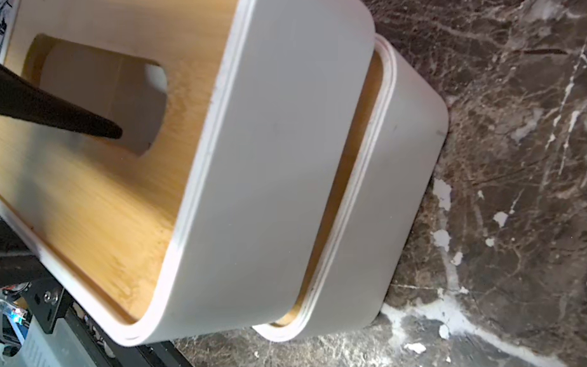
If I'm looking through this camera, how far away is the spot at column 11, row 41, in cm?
about 21.0 cm
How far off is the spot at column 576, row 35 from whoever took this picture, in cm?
about 17.5 cm
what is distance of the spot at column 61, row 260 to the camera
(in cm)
about 15.2 cm
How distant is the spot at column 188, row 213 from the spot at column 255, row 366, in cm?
about 17.3 cm
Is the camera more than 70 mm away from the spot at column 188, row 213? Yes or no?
yes
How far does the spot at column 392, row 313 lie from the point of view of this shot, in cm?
about 20.5 cm
